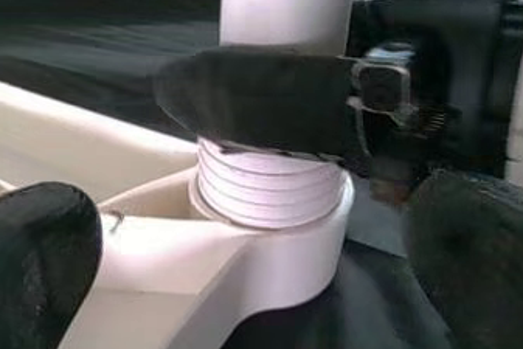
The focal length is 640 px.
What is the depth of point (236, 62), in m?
0.158
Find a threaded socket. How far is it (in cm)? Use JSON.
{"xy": [272, 194], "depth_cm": 19.3}
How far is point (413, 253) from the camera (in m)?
0.100
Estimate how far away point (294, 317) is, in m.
0.236
